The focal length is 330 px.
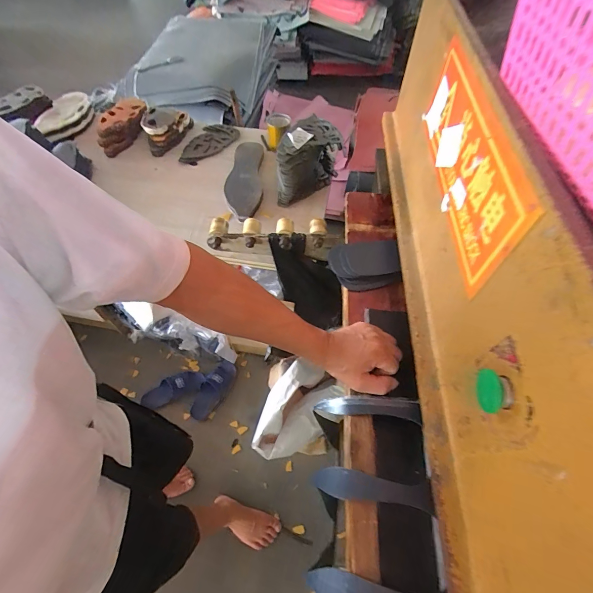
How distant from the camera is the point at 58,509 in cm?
34.9

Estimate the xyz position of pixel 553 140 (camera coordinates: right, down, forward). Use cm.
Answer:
(22.8, -13.8, 29.5)

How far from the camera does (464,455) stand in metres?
0.37

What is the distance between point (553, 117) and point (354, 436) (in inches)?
16.38

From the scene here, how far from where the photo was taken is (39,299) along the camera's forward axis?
0.28 metres

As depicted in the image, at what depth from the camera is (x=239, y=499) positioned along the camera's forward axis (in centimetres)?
119.7

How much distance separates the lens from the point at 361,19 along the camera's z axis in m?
2.21

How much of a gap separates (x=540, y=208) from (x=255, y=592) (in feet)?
4.44

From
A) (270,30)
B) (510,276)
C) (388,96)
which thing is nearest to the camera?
(510,276)

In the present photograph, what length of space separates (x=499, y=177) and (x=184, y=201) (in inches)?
34.51

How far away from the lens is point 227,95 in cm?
162.6

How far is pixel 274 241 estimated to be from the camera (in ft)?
2.44

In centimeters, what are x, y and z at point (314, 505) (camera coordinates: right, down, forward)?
(6.5, 73.2, 116.7)

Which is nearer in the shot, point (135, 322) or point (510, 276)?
point (510, 276)

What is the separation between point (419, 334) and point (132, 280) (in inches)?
14.87

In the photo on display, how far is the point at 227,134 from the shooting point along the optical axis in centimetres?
114.9

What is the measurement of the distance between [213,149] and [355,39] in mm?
1898

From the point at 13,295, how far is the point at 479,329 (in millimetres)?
422

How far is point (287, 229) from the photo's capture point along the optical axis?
2.439 ft

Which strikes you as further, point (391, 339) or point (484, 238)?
point (391, 339)

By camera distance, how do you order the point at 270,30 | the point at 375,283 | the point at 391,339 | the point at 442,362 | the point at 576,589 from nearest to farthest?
the point at 576,589
the point at 442,362
the point at 391,339
the point at 375,283
the point at 270,30

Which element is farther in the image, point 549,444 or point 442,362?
point 442,362

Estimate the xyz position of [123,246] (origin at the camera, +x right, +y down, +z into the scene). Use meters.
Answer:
(-0.160, -0.046, 0.309)
